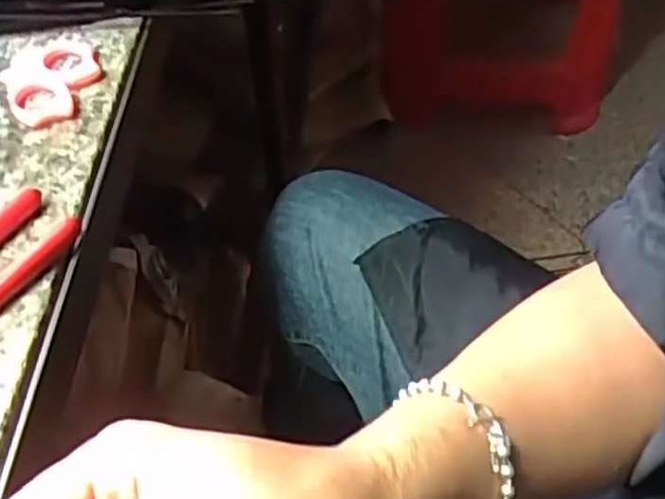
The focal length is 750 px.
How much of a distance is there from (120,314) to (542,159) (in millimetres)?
796

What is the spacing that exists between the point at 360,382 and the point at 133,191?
64.0 cm

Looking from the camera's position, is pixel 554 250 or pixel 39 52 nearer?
pixel 39 52

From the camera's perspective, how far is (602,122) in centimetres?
142.3

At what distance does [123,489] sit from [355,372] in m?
0.342

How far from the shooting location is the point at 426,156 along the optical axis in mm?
1345

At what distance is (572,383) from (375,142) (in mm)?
1103

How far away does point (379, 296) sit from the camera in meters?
0.499

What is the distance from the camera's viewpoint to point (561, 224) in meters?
1.302

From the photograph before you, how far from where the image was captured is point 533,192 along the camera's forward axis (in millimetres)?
1353

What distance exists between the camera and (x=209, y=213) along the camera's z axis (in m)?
1.111

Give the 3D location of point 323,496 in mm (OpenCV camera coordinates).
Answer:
(-3, 65, 198)

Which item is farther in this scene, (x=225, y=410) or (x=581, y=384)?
(x=225, y=410)

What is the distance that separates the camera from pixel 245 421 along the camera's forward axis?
2.950 ft

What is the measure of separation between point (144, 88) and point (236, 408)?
0.509 meters

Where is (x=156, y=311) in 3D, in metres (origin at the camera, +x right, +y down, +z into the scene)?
(-0.248, 0.088, 1.042)

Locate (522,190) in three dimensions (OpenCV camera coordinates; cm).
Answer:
(33.1, -10.3, 135.6)

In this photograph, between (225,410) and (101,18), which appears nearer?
(101,18)

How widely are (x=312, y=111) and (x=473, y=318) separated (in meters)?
0.869

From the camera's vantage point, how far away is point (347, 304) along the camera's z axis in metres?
0.525

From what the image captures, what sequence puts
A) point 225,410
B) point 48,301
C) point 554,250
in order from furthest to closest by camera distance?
point 554,250 → point 225,410 → point 48,301

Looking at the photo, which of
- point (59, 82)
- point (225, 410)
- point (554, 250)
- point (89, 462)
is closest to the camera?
point (89, 462)

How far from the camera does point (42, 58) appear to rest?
41.8 centimetres
